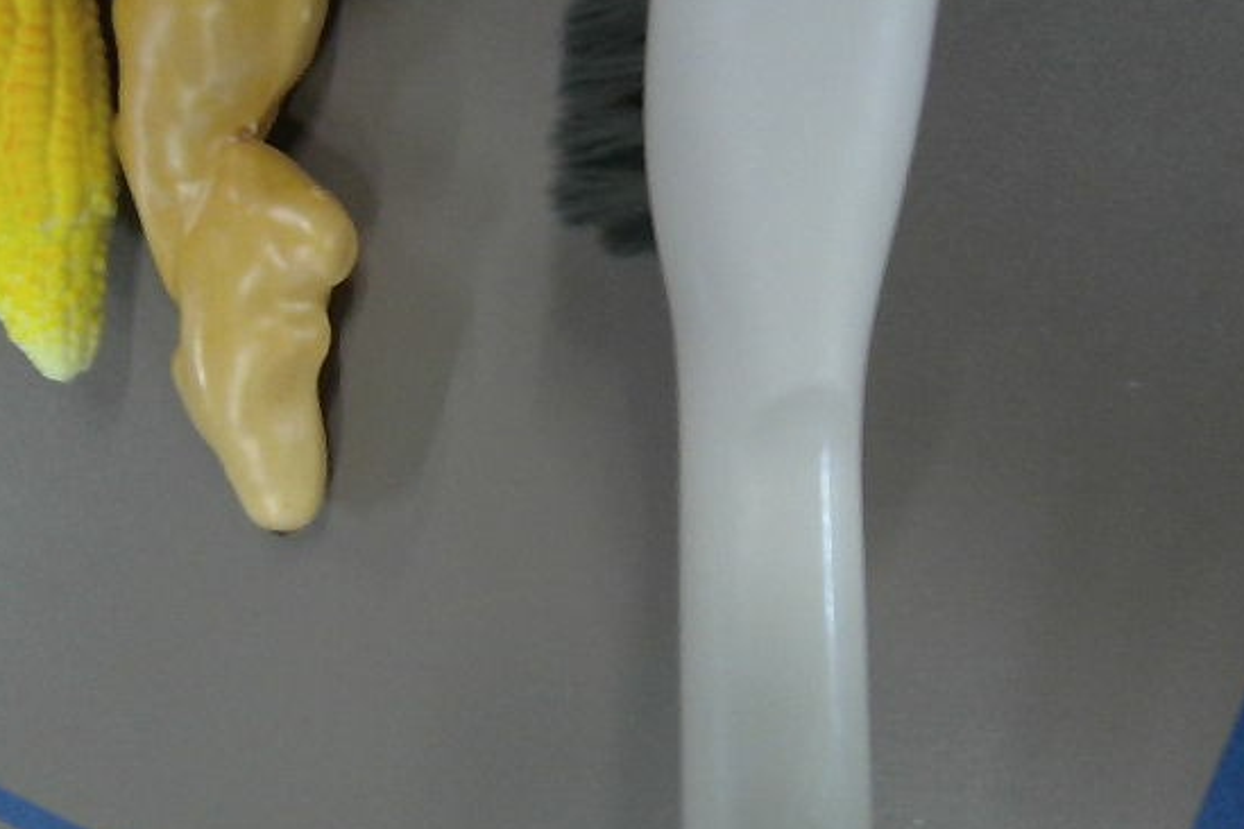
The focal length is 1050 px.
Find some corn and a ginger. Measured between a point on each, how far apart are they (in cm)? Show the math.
Corn: pixel (30, 69), depth ≈ 22.8 cm
Ginger: pixel (220, 5), depth ≈ 21.9 cm
Gap across the image ≈ 4.7 cm
Depth gap = 22.8 - 21.9 = 0.9 cm
Straight-line distance = √(gap across the image² + depth gap²) = √(4.7² + 0.9²) = 4.8 cm
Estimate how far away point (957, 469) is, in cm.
20.9
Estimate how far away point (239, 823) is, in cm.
27.2
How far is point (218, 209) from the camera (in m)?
0.227
